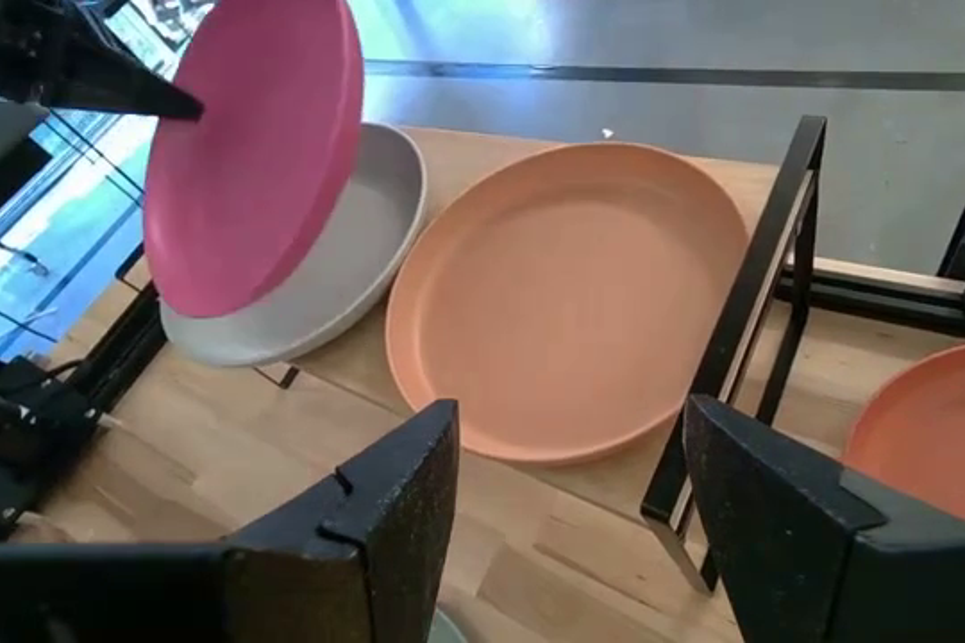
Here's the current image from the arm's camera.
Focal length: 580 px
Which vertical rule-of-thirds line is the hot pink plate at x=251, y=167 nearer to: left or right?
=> Left
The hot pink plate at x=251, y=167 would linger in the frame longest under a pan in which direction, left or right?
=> Left
